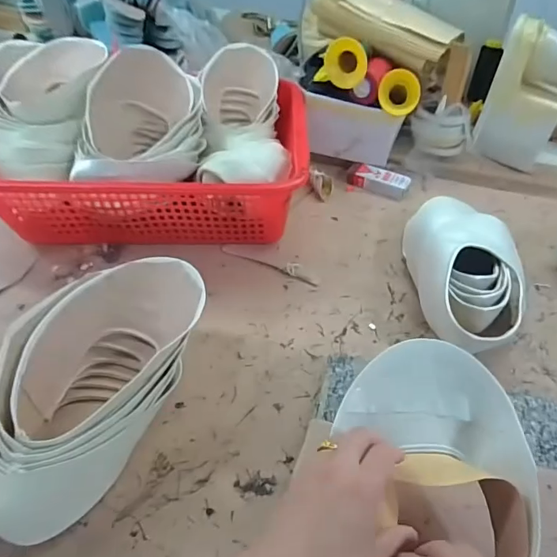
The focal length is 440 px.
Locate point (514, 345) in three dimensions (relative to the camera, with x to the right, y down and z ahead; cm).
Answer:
(29.7, 8.5, 50.6)

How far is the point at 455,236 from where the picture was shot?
0.554 m

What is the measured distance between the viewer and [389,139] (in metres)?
0.738

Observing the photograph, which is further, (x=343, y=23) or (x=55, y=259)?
(x=343, y=23)

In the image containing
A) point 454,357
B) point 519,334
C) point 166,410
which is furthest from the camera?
point 519,334

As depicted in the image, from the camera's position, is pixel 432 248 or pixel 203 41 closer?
pixel 432 248

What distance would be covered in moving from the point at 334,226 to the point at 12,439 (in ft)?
1.558

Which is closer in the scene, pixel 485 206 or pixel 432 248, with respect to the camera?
pixel 432 248

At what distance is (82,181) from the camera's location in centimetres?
56.7

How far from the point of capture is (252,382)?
0.485 metres

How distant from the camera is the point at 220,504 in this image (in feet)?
1.278

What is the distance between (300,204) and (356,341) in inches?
11.12

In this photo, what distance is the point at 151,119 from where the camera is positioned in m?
0.663

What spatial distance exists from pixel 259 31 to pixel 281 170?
666 millimetres

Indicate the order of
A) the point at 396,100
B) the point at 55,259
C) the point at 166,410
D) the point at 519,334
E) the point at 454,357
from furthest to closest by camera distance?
the point at 396,100, the point at 55,259, the point at 519,334, the point at 166,410, the point at 454,357

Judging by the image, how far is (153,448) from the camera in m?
0.432

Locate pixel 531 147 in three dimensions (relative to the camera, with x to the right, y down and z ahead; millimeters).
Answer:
(430, -220, 712)

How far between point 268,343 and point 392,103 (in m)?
0.441

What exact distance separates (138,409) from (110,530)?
0.103m

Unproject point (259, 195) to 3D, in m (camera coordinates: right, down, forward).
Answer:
(-0.019, -0.099, 0.567)

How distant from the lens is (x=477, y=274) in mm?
510

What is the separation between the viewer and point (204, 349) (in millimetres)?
519

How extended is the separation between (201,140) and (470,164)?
45.5 centimetres
